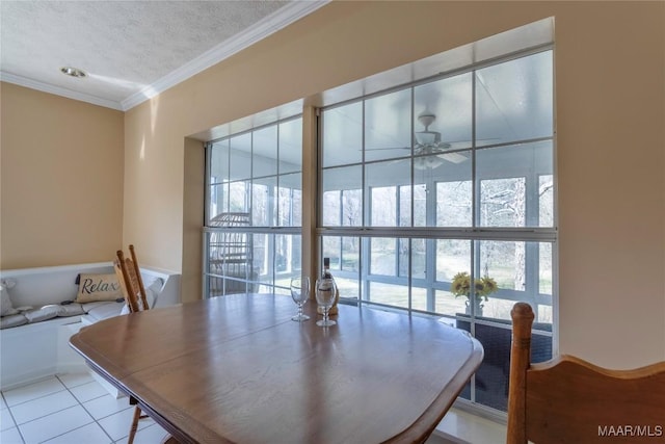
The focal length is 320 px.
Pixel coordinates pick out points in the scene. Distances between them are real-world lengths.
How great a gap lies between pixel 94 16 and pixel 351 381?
281 cm

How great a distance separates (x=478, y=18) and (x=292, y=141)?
1449 millimetres

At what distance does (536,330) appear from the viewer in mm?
1395

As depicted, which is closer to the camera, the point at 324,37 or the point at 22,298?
the point at 324,37

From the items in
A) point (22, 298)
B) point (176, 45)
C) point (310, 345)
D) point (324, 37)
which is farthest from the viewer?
point (22, 298)

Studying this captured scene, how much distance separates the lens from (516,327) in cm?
54

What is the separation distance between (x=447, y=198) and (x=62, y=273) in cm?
373

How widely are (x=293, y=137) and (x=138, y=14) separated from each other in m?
1.29

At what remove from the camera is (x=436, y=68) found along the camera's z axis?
1.64 metres

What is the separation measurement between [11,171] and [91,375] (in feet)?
7.22

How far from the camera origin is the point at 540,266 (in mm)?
1395

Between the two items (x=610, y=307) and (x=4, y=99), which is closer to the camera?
(x=610, y=307)

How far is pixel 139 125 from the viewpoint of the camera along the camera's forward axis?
3611 millimetres

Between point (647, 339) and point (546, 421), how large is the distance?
883 mm

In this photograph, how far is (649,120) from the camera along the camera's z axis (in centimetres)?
107

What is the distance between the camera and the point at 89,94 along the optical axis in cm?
353

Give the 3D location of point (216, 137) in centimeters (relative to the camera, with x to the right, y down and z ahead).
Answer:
(-109, -79, 296)

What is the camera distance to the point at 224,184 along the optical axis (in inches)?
118

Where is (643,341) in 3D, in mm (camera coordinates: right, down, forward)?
(1045, 401, 1062)

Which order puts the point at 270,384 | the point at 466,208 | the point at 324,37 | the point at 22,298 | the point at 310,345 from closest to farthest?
the point at 270,384, the point at 310,345, the point at 466,208, the point at 324,37, the point at 22,298

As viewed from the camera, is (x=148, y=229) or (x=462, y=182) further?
(x=148, y=229)

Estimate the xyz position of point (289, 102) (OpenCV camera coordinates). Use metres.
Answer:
(-0.29, -0.80, 2.12)

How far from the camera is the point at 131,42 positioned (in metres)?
2.45
